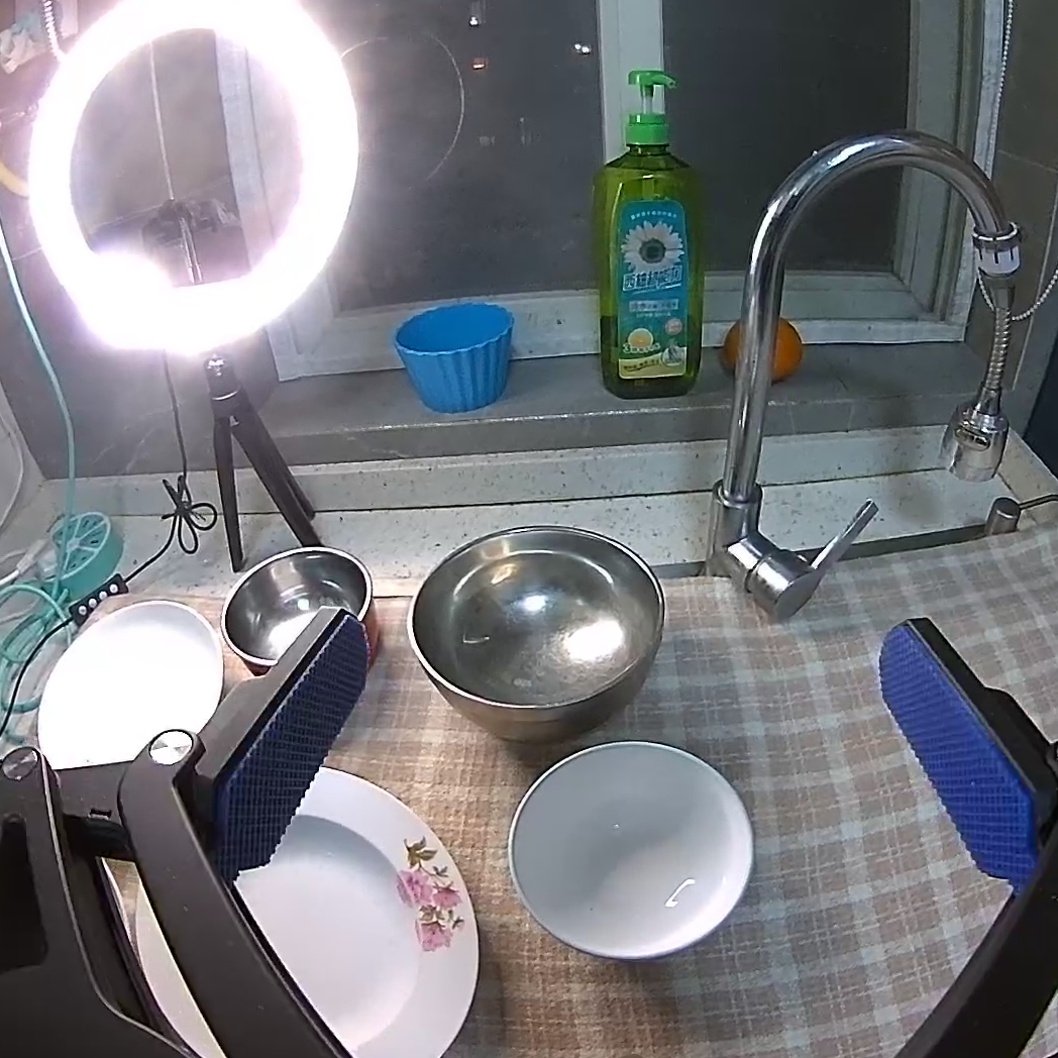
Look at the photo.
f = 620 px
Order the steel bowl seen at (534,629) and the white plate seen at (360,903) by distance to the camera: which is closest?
the white plate

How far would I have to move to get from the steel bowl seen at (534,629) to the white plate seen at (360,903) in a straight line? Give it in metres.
0.202 metres

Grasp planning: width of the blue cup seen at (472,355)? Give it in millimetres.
97 millimetres

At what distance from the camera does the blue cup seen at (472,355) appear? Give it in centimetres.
51.6 centimetres

